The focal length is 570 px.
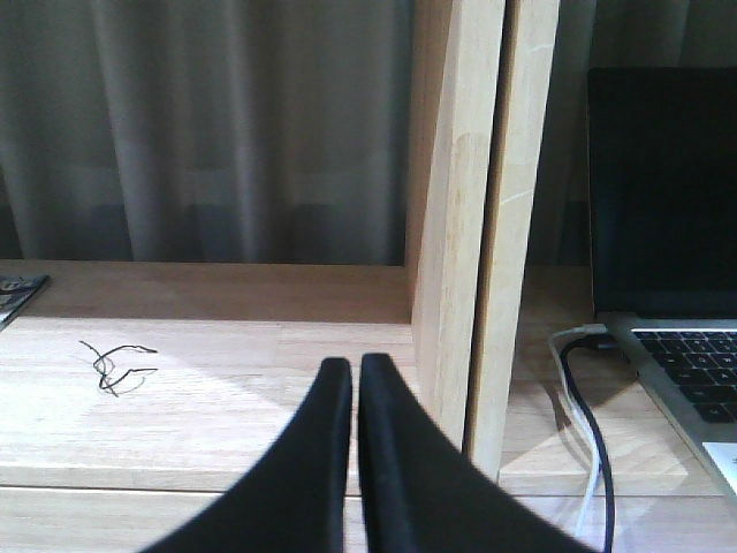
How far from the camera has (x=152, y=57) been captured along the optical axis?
59.5cm

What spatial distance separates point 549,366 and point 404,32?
35.7 cm

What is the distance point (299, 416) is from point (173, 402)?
329mm

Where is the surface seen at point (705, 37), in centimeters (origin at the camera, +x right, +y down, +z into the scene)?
(36.0, -22.3, 58.9)

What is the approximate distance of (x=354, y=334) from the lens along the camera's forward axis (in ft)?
1.551

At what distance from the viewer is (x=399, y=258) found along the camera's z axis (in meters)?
0.657

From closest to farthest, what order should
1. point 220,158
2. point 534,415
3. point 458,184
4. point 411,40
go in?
1. point 458,184
2. point 534,415
3. point 411,40
4. point 220,158

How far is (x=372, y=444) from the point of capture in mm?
87

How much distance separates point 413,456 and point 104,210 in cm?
66.7

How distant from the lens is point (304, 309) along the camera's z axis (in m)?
0.511

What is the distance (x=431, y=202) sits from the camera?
1.131 feet

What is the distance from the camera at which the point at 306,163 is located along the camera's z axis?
64.1 centimetres

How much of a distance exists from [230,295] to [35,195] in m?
0.295

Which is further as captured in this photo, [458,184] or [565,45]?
[565,45]

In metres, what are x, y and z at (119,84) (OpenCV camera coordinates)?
(-0.245, -0.176, 0.599)

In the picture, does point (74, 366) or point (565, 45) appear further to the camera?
point (565, 45)

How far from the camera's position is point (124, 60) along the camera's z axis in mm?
591

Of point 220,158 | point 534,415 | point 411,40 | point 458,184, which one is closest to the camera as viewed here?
point 458,184

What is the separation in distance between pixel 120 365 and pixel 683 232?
18.52 inches

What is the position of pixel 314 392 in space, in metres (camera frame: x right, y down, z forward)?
(-0.007, 0.024, 0.100)

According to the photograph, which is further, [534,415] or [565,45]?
[565,45]

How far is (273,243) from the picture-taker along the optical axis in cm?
67.0

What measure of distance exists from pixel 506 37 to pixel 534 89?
0.026 metres
